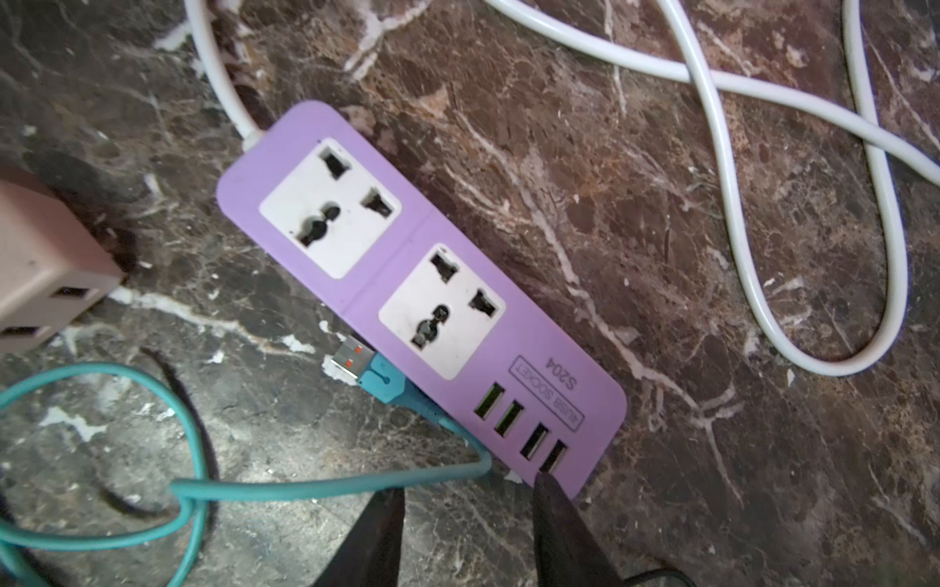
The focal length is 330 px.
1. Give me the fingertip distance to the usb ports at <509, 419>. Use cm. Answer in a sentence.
The distance from the fingertips to the usb ports at <509, 419> is 3.1 centimeters.
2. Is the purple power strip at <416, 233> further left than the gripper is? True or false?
True
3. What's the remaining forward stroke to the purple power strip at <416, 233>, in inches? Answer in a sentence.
Along where the gripper points, the separation between its tips and the purple power strip at <416, 233> is 2.0 inches.
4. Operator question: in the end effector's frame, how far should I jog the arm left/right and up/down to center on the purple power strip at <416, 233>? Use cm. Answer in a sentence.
In the gripper frame, pointing the fingers straight at the purple power strip at <416, 233> calls for a shift of 1.8 centimeters to the left and 5.6 centimeters up.
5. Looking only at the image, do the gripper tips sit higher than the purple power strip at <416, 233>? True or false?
False.
